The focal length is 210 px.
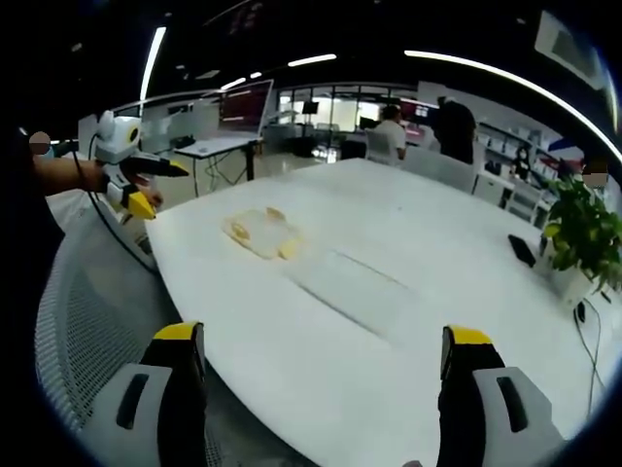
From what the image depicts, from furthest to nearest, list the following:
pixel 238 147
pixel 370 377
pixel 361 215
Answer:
pixel 238 147
pixel 361 215
pixel 370 377

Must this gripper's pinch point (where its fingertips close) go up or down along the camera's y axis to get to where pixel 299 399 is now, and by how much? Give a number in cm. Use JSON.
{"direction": "down", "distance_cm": 11.1}

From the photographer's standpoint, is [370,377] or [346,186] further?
[346,186]

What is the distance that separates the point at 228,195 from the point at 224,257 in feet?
1.062

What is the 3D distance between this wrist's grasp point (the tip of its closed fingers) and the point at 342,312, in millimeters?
147

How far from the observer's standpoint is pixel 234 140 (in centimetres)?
69.9

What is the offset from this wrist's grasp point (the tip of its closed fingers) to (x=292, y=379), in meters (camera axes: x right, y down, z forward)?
(-0.041, 0.098, 0.052)

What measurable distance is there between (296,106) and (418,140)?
342.7cm

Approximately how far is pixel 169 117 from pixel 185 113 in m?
0.453

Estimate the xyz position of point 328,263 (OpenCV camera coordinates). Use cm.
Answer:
(1.6, 4.6, 35.2)

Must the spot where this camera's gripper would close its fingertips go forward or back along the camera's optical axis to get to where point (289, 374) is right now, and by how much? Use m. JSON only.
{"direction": "forward", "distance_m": 0.058}

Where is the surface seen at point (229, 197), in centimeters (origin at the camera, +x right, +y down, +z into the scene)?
(-27.1, -11.6, 57.4)

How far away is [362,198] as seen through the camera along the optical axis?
0.619 meters

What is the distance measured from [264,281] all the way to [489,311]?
0.390m

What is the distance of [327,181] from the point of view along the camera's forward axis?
0.753m

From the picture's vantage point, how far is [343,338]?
23.1cm

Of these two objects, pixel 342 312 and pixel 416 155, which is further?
pixel 416 155

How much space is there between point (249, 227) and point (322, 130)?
5.158m

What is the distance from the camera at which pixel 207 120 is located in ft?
14.108

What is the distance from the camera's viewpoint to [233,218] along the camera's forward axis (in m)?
0.463

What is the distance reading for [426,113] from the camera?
2.780m

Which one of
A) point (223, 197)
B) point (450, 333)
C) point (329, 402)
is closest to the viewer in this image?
point (450, 333)

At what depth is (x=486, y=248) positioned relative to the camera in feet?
1.394

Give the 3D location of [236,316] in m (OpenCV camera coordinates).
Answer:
(-0.110, 0.107, 0.243)

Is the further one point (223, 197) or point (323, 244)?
point (223, 197)

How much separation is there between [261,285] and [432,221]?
491 mm

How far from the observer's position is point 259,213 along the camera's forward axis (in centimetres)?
48.8
